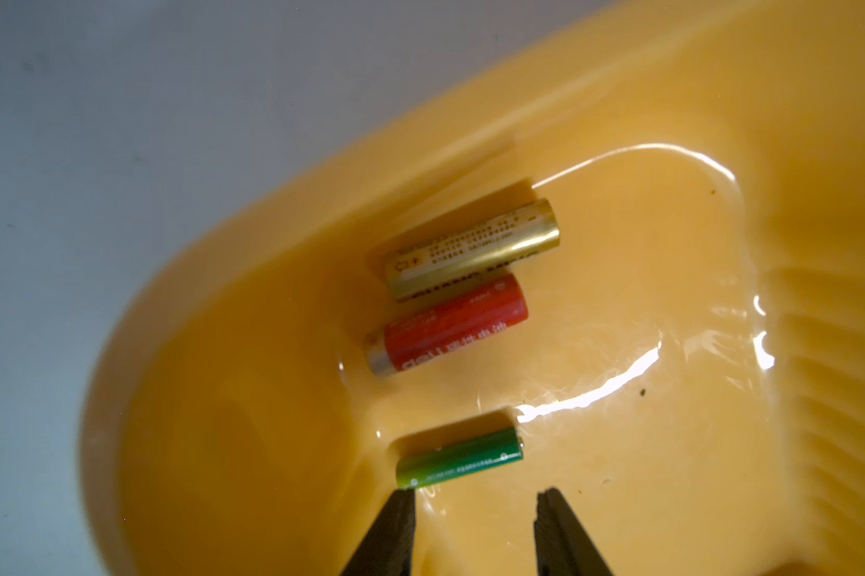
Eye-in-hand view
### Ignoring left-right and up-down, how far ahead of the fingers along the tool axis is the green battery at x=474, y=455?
2.4 centimetres from the fingertips.

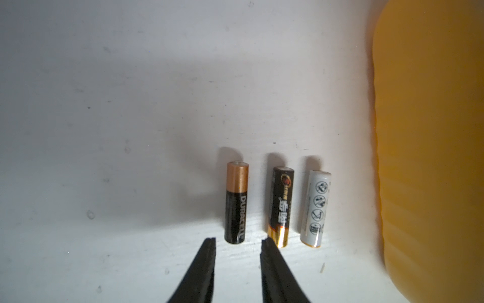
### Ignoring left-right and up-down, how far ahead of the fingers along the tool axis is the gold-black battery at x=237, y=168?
2.6 centimetres from the fingertips.

